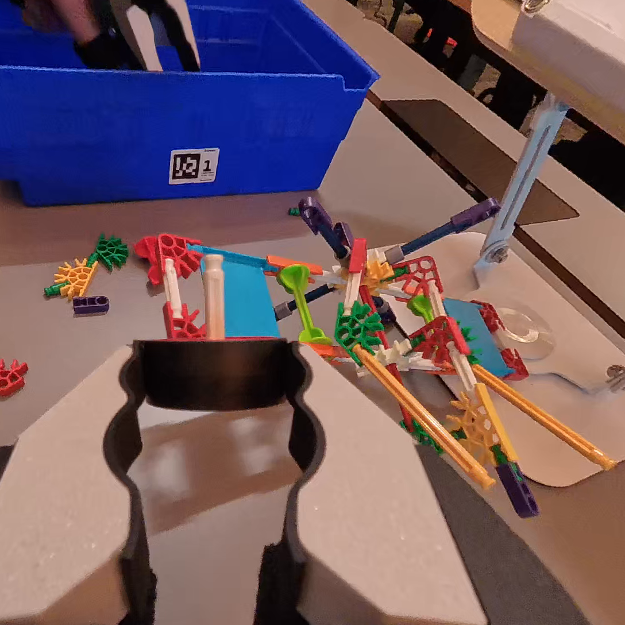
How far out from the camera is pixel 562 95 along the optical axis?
0.315 m

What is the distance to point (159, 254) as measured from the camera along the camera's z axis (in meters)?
0.216

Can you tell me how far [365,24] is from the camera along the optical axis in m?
0.875

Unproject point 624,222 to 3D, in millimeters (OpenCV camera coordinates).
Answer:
(316, -82, 603)

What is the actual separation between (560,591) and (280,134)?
387 mm

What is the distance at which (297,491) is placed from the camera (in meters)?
0.078

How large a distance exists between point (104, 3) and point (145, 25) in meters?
0.039

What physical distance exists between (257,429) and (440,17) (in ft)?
8.534

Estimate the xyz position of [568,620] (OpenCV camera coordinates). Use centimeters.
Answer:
(3.3, 4.2, 6.5)

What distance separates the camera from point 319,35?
0.466 metres

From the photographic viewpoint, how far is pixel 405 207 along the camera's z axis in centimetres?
50.2

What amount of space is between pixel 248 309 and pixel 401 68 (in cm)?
64.9

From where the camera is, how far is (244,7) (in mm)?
522

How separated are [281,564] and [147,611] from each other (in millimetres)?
68

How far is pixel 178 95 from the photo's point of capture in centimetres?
33.6

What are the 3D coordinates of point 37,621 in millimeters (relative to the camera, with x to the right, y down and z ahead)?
(-36, 41, 49)

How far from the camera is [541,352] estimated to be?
1.262 feet

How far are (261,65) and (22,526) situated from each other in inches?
22.49
